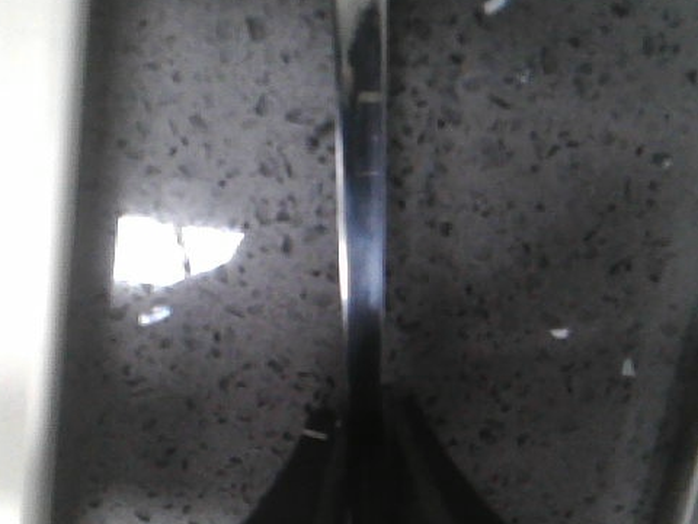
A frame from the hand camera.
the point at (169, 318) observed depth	0.119m.
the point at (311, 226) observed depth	0.117m.
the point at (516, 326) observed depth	0.123m.
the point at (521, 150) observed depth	0.117m.
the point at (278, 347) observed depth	0.122m.
